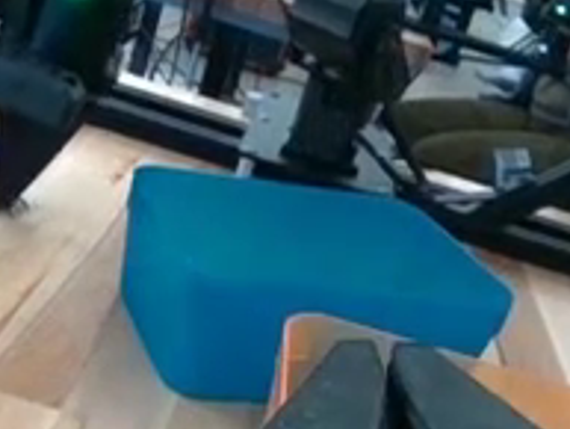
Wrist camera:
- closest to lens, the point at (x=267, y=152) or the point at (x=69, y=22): the point at (x=69, y=22)
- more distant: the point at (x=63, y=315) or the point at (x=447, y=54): the point at (x=447, y=54)
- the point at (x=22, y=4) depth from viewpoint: 51.9cm
